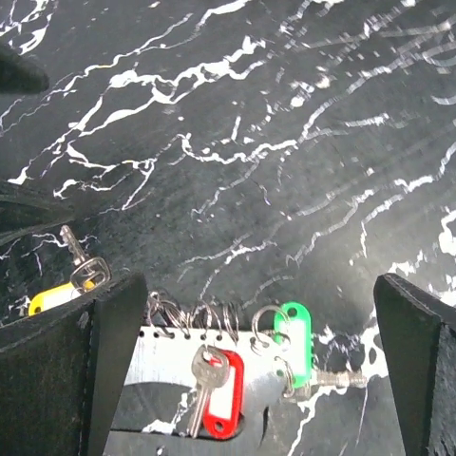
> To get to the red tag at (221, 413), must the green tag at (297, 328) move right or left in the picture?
left
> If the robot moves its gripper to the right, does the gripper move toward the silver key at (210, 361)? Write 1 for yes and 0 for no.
0
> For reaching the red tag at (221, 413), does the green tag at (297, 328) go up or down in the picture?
down
